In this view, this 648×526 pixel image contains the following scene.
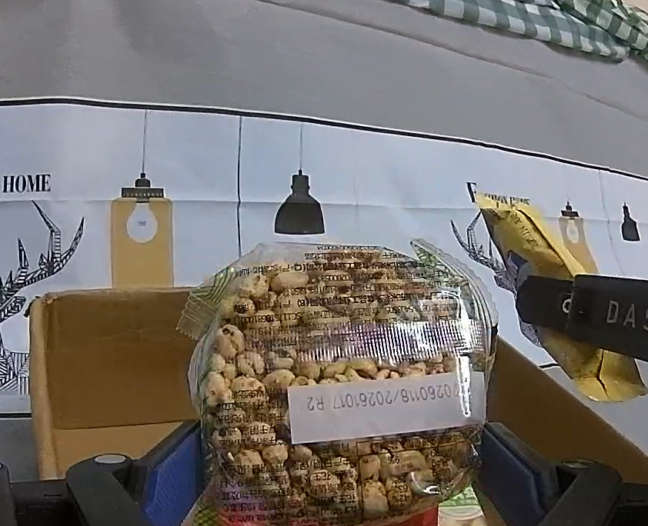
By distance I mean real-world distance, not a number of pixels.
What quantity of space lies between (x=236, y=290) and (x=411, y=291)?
4.5 centimetres

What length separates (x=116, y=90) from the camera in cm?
49.6

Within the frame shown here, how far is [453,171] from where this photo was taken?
698mm

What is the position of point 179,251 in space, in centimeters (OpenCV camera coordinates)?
(-13.8, -1.2, 53.7)

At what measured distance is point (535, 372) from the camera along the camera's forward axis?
0.33 meters

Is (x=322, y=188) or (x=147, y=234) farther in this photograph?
(x=322, y=188)

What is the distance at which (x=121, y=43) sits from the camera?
19.35 inches

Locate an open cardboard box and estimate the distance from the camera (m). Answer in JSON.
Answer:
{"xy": [93, 367], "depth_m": 0.324}

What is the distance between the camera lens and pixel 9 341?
43.9 cm

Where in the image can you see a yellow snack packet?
(605, 370)

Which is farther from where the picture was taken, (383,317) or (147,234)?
(147,234)

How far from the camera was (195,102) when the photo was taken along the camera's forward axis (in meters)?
0.54

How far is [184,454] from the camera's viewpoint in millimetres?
121

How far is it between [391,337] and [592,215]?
0.81m

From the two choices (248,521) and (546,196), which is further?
(546,196)

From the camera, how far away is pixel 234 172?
56.2 cm

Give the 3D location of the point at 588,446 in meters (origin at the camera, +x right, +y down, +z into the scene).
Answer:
(0.153, 0.105, 0.295)

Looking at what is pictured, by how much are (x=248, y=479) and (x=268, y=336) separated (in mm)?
35

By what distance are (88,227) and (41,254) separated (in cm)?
5.1
